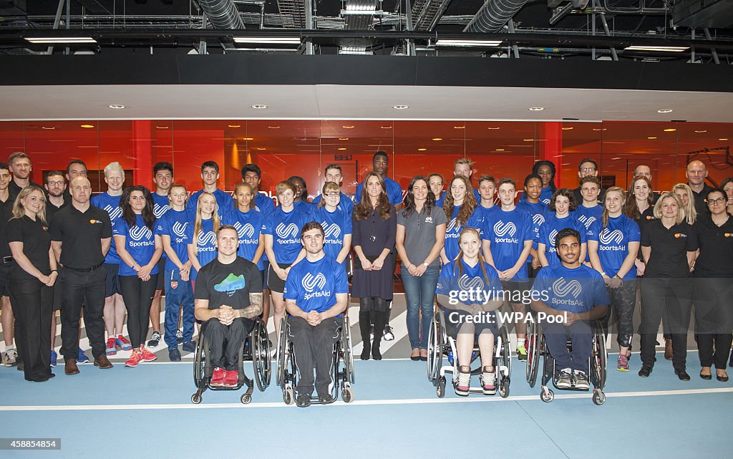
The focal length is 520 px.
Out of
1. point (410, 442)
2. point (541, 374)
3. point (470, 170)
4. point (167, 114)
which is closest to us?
point (410, 442)

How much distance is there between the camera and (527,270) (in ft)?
16.2

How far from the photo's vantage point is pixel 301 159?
8.56m

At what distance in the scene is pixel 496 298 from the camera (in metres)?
3.62

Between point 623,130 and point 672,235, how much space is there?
5.76m

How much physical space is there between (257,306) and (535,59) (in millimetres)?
4739

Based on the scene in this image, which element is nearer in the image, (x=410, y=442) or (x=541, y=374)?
(x=410, y=442)

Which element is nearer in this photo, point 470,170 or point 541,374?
point 541,374

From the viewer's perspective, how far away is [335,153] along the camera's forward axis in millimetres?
8586

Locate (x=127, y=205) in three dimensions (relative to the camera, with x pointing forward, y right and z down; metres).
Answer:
(4.48, -2.06, -0.20)

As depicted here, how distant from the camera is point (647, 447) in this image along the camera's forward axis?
2873mm

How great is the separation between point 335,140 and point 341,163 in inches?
15.4

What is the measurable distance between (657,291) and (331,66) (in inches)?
164

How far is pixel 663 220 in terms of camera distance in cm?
408

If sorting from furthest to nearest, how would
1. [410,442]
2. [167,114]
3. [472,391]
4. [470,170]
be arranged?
[167,114] > [470,170] > [472,391] > [410,442]

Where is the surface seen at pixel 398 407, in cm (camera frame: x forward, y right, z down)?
(346, 21, 118)

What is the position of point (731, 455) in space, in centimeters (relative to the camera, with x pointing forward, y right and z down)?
(279, 196, 121)

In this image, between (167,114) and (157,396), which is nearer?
(157,396)

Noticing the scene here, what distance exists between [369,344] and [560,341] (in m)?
1.68

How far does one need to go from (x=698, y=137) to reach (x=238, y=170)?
810cm

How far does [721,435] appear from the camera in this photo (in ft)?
9.94

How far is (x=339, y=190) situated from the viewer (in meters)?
4.60

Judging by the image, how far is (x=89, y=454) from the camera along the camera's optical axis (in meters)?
2.80
